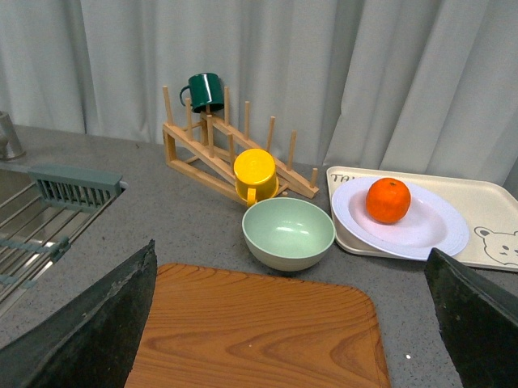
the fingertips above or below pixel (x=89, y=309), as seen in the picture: Above.
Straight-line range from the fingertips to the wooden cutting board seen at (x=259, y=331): 0.314 metres.
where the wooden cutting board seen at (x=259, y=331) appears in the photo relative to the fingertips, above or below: Below.
